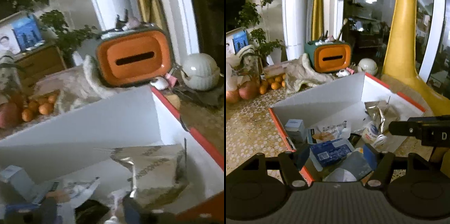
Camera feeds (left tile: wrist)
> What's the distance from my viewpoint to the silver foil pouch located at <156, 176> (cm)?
The camera is 22.3 centimetres from the silver foil pouch located at <156, 176>.
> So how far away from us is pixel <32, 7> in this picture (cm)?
It's about 160.3 centimetres away.
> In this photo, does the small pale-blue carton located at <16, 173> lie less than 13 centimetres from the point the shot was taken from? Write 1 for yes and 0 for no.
0
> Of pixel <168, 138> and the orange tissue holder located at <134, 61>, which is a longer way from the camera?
The orange tissue holder located at <134, 61> is the more distant one.
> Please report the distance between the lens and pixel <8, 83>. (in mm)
Estimated at 558 millimetres.
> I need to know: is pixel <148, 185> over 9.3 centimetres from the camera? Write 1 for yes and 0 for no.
1
